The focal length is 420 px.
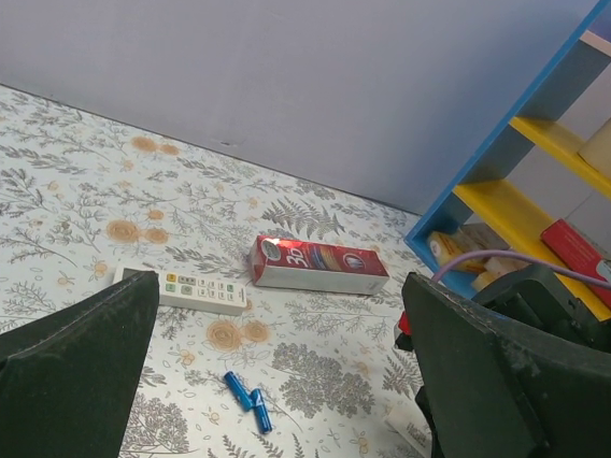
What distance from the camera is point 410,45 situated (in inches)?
27.17

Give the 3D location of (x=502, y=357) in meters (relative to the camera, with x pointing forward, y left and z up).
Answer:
(0.085, -0.039, -0.026)

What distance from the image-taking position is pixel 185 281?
1.554 ft

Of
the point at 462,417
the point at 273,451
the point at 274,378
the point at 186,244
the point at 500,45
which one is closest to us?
the point at 462,417

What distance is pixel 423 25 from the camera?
2.201 feet

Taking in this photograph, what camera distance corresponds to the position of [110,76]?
647mm

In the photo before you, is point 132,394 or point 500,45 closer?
point 132,394

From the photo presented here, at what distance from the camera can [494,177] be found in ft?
2.529

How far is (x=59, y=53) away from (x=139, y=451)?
574 mm

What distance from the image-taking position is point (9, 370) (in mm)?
68

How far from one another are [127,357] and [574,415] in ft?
0.353

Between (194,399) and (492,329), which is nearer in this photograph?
(492,329)

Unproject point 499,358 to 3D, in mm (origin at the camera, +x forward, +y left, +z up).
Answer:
(87, -39, -26)

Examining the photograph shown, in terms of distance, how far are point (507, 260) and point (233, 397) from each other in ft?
1.832

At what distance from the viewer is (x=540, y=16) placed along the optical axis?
692 millimetres

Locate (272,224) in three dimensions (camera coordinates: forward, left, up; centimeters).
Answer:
(65.2, 5.1, 0.7)

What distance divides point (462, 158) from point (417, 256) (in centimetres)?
23.3

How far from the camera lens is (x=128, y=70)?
0.645 meters

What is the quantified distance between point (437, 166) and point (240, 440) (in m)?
0.652

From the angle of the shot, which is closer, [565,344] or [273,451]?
[565,344]

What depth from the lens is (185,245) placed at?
53.8 cm

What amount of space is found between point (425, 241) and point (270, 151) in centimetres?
33.0

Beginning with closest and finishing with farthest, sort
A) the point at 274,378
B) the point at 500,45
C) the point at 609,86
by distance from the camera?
1. the point at 274,378
2. the point at 500,45
3. the point at 609,86
